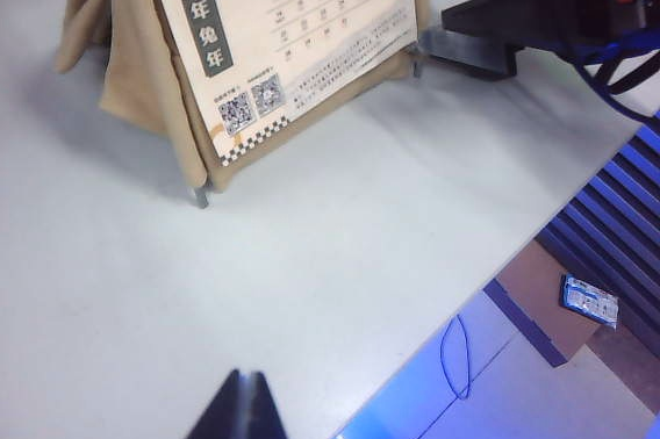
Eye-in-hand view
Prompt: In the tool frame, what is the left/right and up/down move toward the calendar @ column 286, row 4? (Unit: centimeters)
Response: 0.2 cm right / 2.4 cm up.

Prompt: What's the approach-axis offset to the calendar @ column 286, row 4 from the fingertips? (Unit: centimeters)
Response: Approximately 20.1 cm.

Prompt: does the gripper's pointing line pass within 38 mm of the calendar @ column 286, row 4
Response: yep

